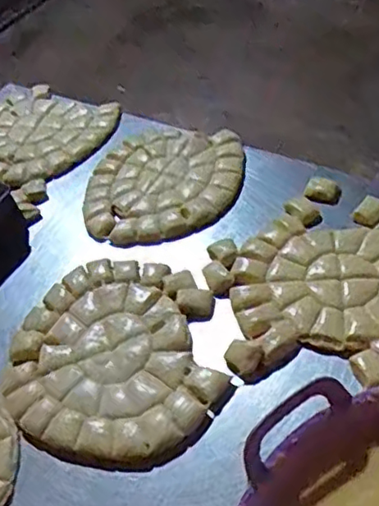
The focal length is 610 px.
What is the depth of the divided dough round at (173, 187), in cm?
83.6
